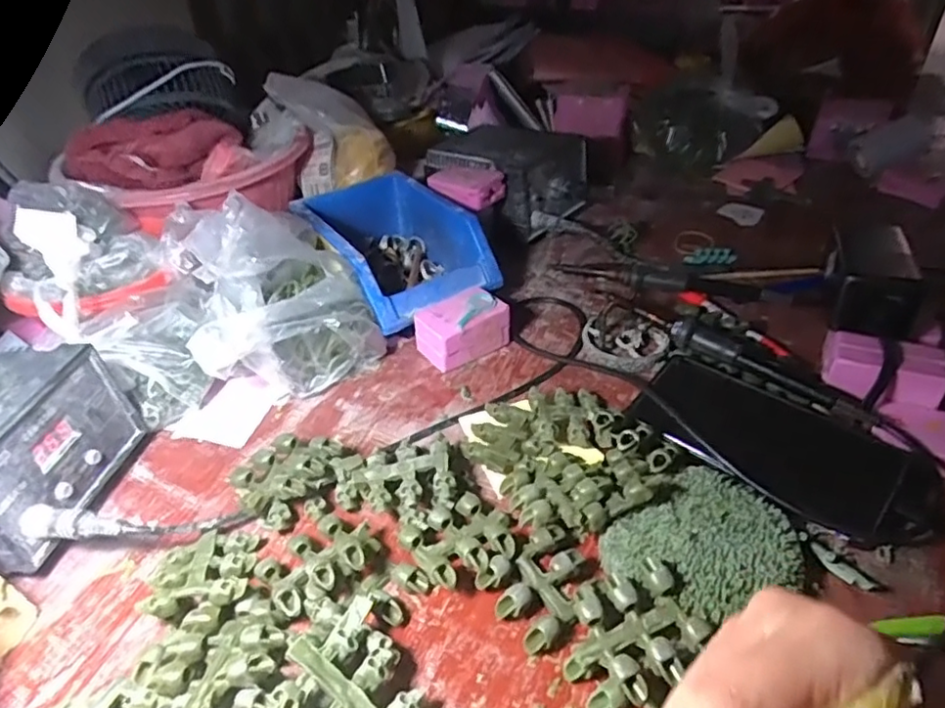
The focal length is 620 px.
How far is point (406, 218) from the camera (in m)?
0.544
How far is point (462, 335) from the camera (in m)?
0.492
